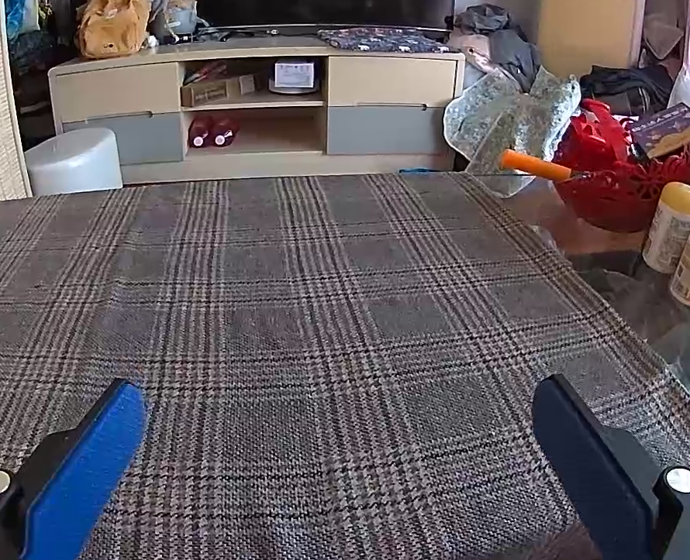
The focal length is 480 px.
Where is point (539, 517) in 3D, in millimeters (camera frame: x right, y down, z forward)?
(115, 143, 242)

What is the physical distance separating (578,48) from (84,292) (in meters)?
1.95

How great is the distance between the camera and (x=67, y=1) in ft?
4.98

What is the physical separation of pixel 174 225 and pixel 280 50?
1.17 meters

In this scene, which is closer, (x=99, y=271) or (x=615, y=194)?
(x=99, y=271)

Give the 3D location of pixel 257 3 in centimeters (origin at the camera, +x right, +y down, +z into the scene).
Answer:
(-35.4, -110.2, 166.0)

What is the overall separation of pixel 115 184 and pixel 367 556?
58.89 inches

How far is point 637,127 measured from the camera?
565 millimetres

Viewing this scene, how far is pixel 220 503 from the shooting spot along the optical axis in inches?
9.82

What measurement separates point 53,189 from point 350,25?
1315 millimetres

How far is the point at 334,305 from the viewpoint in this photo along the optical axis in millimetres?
415

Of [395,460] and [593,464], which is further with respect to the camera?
[395,460]

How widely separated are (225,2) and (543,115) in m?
1.30

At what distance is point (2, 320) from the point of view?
36.3 cm

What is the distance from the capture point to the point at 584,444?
0.268ft

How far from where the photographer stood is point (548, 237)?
1.828 ft

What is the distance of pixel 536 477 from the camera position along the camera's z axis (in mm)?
267

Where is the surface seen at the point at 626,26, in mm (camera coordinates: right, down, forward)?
(1134, -991, 1469)

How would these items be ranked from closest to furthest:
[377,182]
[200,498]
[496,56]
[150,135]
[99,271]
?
1. [200,498]
2. [99,271]
3. [377,182]
4. [150,135]
5. [496,56]

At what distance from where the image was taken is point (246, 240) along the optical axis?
504 millimetres

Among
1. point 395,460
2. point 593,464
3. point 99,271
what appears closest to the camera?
point 593,464

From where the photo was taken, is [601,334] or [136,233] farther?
[136,233]

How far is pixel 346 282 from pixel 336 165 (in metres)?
1.31
